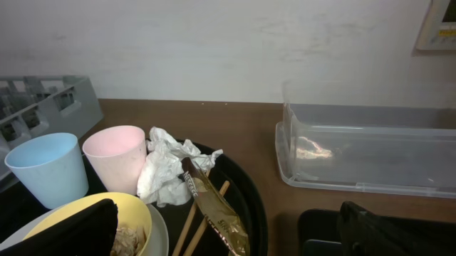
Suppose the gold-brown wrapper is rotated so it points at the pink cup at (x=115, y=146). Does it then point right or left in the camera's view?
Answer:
Left.
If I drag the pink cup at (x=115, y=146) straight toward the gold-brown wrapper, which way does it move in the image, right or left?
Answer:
Right.
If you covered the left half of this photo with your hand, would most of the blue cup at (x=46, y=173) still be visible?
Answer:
No.
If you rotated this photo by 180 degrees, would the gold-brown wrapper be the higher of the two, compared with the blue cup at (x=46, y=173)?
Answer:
Yes.
